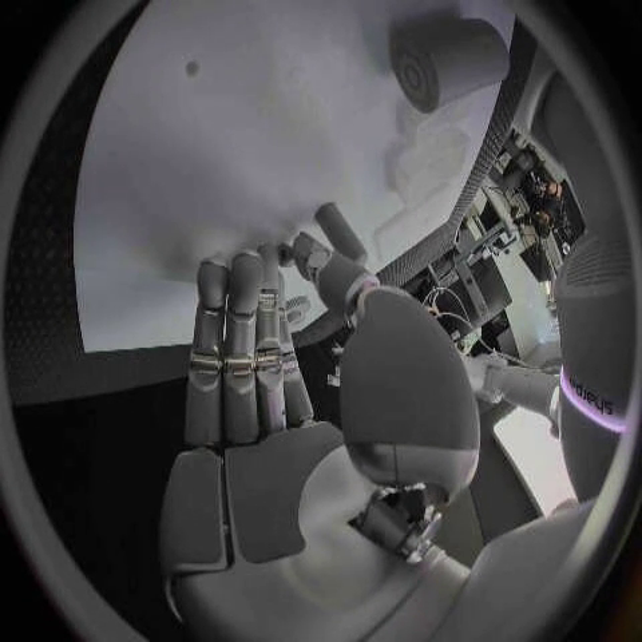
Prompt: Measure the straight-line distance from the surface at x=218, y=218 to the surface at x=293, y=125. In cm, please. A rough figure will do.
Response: 5 centimeters.

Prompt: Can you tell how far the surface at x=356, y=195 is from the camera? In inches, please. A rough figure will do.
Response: 5 inches.

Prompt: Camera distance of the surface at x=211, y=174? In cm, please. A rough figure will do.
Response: 6 centimeters.

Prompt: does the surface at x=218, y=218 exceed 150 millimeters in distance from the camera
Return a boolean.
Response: False

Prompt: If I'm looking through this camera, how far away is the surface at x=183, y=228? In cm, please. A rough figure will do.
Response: 7 centimeters.

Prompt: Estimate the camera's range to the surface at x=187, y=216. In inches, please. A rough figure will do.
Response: 3 inches.

